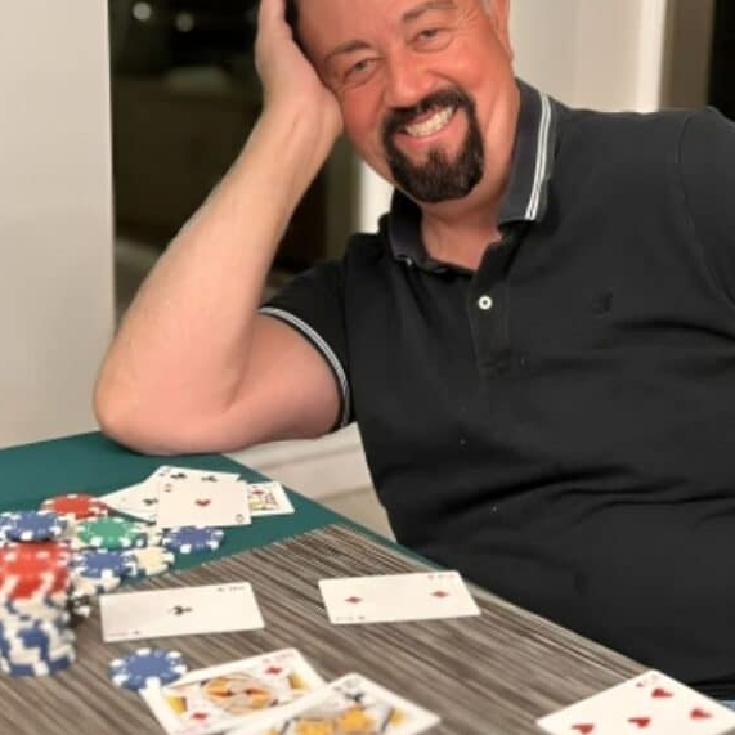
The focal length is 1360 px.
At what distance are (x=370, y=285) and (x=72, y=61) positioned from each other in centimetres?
83

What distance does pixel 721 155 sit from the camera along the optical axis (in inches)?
51.8

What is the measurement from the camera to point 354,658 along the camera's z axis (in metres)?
1.05

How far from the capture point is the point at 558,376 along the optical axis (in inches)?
53.2

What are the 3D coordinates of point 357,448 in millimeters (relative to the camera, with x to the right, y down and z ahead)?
(-20, 164, 2786)

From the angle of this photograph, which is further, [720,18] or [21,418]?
[720,18]

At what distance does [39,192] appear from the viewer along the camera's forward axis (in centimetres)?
214

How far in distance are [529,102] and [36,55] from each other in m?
0.94

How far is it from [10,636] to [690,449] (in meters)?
0.64

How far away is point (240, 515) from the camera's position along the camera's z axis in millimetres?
1324

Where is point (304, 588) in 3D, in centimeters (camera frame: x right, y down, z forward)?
(-5, 19, 117)

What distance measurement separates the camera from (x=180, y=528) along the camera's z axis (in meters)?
1.28

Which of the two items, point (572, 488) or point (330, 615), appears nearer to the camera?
point (330, 615)

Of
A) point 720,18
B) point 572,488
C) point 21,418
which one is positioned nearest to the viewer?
point 572,488

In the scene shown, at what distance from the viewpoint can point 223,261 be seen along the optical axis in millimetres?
1491

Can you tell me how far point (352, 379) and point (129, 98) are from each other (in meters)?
1.09

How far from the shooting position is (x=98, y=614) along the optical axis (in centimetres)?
113

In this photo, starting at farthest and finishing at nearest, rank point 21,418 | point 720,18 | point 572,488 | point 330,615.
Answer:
point 720,18
point 21,418
point 572,488
point 330,615

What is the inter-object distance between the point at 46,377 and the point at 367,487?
0.84m

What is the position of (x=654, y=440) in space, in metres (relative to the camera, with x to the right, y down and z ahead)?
(0.28, 0.07, 1.31)

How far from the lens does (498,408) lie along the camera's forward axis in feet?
4.49

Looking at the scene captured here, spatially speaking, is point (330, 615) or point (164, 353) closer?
point (330, 615)

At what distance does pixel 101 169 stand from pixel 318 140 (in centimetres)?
71
